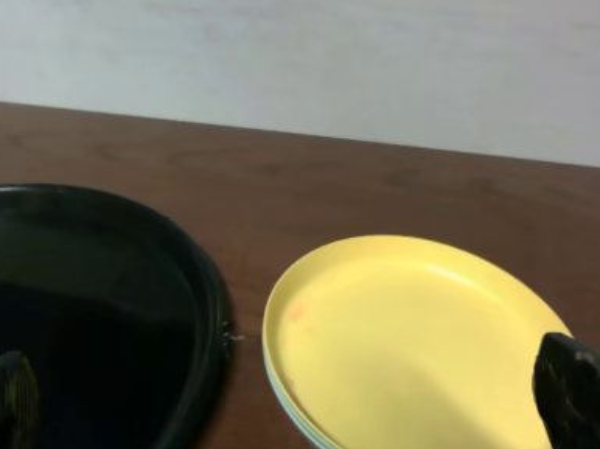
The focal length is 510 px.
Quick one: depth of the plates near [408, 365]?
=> Approximately 30.9 cm.
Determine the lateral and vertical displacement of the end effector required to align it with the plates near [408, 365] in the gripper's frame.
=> 8.3 cm to the right; 15.0 cm down.
